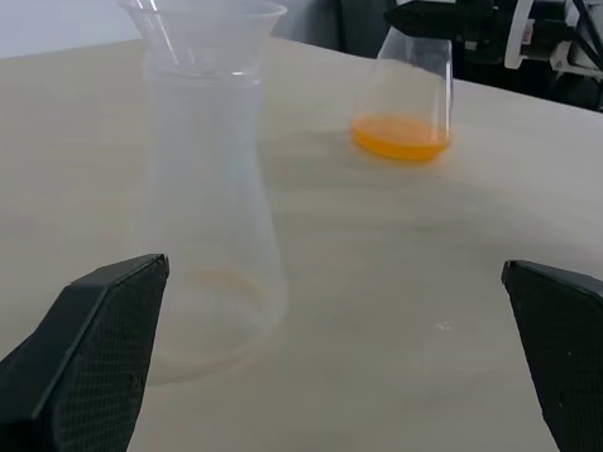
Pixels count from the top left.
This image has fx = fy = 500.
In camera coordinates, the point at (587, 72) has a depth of 13 in.
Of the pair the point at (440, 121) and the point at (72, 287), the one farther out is the point at (440, 121).
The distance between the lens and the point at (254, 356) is 8 in.
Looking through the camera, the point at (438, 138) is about 16 in away.
